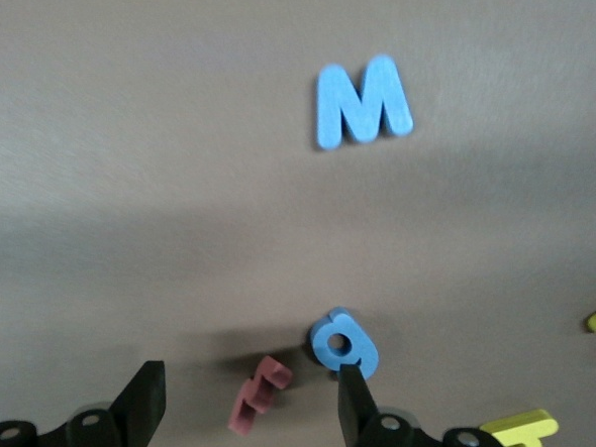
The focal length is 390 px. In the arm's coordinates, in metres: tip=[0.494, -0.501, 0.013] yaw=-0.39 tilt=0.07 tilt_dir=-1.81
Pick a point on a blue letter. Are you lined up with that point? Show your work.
Blue letter: pixel (381, 99)
Spot straight below the gripper: (252, 377)
Gap right in the image ~ 0.054 m
Gap up in the image ~ 0.118 m
Image right, in the arm's axes = (cos(yaw), sin(yaw)) = (cos(-0.39), sin(-0.39)) = (0.925, -0.380)
Image up, in the arm's axes = (-sin(yaw), cos(yaw)) = (0.380, 0.925)
Move = gap right * image right + gap up * image up = 0.054 * (0.925, -0.380) + 0.118 * (0.380, 0.925) = (0.095, 0.089) m
Target = tip + move = (0.494, -0.501) + (0.095, 0.089) = (0.589, -0.412) m
Distance to move = sqrt(0.095**2 + 0.089**2) = 0.130 m
Lined up (within 0.02 m)? 0.130 >= 0.02, so no
